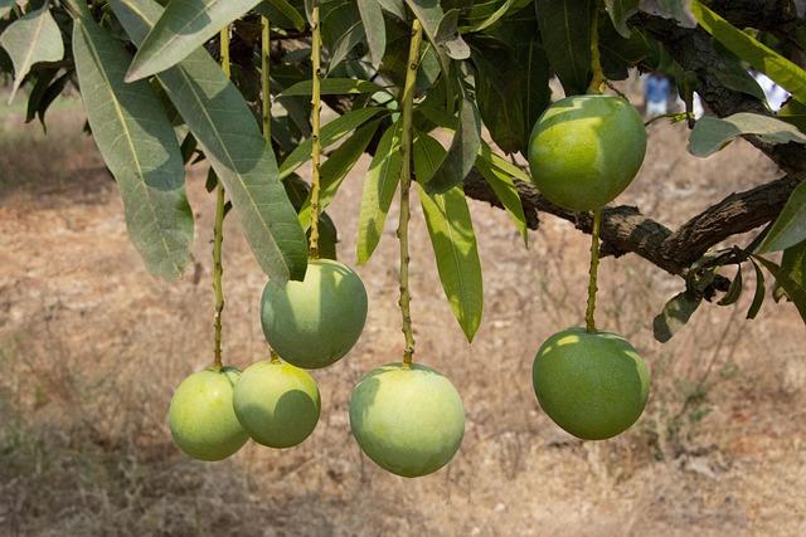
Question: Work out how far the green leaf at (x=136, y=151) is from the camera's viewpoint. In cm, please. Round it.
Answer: Approximately 104 cm.

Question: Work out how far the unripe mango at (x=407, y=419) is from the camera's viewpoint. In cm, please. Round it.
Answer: Approximately 107 cm.

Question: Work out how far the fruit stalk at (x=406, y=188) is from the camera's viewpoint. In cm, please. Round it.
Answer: Approximately 105 cm.

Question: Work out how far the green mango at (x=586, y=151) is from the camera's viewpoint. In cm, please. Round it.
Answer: Approximately 107 cm.

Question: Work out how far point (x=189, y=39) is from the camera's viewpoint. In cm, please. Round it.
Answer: Approximately 97 cm.

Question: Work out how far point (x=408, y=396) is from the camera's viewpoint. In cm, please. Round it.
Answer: Approximately 108 cm.

